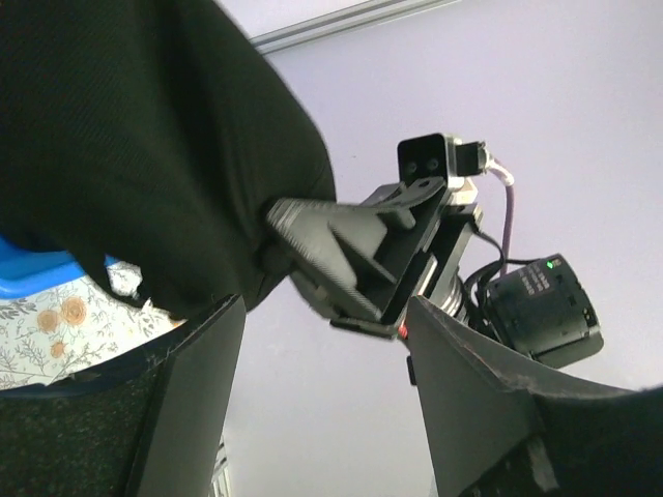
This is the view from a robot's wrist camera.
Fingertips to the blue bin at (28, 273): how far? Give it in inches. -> 14.0 inches.
